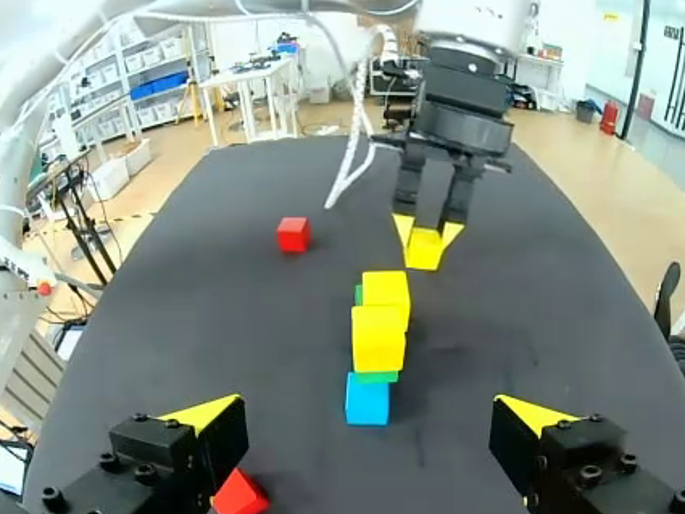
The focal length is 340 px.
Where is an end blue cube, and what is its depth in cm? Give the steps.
Position in the image: (365, 397)
Opposite edges: (345, 398), (389, 398)
Size in pixels = 389 - 345 = 44 px
Physical size ≈ 3.0 cm
Depth = focal length * physical size / size in pixels = 340 * 3.0 / 44 = 23.2 cm
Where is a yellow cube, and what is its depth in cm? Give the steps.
Position in the image: (387, 289)
Opposite edges: (363, 298), (408, 298)
Size in pixels = 408 - 363 = 45 px
Physical size ≈ 2.9 cm
Depth = focal length * physical size / size in pixels = 340 * 2.9 / 45 = 21.9 cm
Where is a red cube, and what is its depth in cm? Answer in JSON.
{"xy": [239, 501], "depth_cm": 16.7}
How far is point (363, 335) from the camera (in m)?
0.195
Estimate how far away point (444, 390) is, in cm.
26.3
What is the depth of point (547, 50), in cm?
332.4
